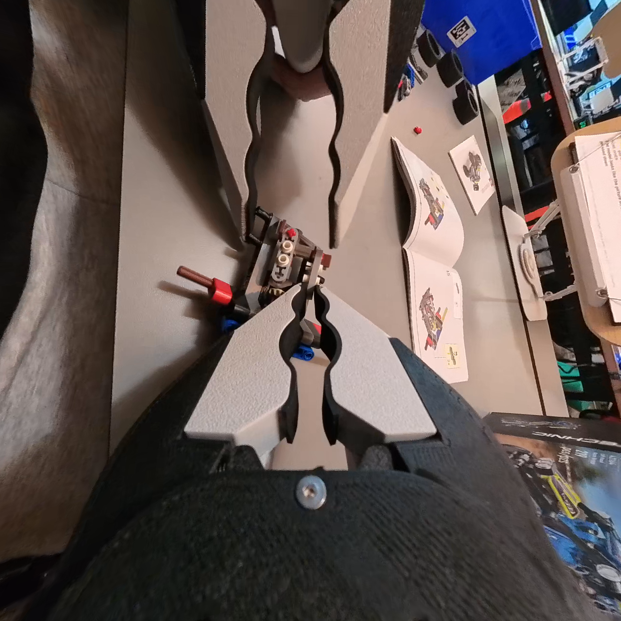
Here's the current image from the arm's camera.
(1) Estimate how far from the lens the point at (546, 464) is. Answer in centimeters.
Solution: Somewhere near 19.9 cm.
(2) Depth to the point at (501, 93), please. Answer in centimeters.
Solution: 212.5 cm from the camera.
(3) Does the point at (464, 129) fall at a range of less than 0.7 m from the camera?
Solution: yep
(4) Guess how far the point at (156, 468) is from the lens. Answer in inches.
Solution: It's 2.2 in away.
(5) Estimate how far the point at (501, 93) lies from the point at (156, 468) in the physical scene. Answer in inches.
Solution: My estimate is 124.8 in.
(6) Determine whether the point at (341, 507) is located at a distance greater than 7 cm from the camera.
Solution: nope
